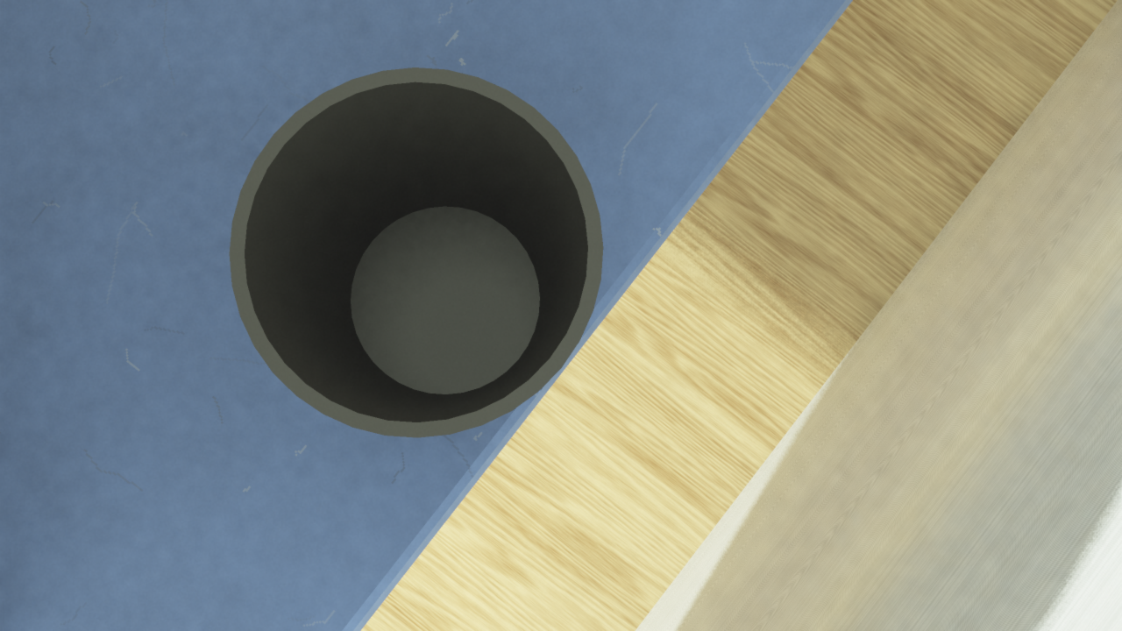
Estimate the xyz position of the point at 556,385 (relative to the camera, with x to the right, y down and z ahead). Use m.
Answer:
(-0.003, 0.040, 1.047)

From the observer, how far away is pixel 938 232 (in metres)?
1.056

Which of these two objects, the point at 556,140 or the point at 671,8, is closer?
the point at 556,140

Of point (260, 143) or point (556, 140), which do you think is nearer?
point (556, 140)

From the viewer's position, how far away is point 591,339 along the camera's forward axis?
1.050m

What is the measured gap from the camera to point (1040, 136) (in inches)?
35.19

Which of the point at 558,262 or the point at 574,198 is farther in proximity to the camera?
the point at 558,262

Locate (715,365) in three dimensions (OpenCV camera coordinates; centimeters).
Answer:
(8.9, 2.9, 104.8)

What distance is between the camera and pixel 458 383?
439 mm

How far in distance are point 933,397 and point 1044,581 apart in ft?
0.930

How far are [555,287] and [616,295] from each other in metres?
0.045

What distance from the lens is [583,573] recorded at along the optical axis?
1.035 metres

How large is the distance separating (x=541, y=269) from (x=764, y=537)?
1.099ft

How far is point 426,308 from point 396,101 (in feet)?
0.262

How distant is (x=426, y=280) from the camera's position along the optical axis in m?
0.442

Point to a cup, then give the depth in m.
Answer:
(415, 252), 0.443 m

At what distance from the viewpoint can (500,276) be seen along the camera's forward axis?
44.2cm

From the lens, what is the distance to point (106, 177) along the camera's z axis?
44.9cm
